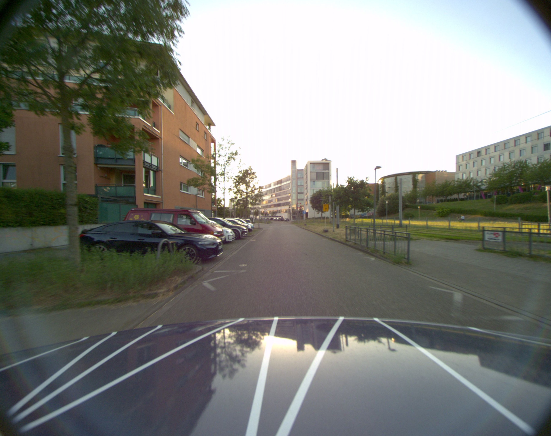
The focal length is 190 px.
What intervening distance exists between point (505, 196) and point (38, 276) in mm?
78501

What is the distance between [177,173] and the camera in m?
19.7

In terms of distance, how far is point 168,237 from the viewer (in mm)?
7070

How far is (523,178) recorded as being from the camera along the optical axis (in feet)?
167

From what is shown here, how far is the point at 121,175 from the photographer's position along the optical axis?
639 inches

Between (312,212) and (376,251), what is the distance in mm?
70961

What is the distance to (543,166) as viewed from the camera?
47494 mm

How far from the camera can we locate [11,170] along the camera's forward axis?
13.0 m

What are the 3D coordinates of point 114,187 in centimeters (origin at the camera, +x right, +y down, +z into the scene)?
(-1292, -258, 1546)

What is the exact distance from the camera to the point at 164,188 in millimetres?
17293

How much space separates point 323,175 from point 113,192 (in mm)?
74390

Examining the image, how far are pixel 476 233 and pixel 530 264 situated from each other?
519 inches

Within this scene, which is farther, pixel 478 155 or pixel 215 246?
pixel 478 155

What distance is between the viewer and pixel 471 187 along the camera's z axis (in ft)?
214

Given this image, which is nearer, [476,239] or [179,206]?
[476,239]

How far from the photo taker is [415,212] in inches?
2841

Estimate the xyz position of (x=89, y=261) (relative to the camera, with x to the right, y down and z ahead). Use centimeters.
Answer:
(-481, 106, 498)

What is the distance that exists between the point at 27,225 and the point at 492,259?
1777cm

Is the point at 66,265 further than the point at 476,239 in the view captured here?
No

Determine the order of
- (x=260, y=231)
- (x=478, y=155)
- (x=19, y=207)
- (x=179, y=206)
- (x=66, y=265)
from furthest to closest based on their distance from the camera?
1. (x=478, y=155)
2. (x=260, y=231)
3. (x=179, y=206)
4. (x=19, y=207)
5. (x=66, y=265)

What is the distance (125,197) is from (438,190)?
97790mm

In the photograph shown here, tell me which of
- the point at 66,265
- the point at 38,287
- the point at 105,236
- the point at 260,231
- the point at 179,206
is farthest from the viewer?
the point at 260,231

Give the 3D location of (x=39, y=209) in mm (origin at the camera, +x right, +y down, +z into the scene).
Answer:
(-9924, -431, 8113)
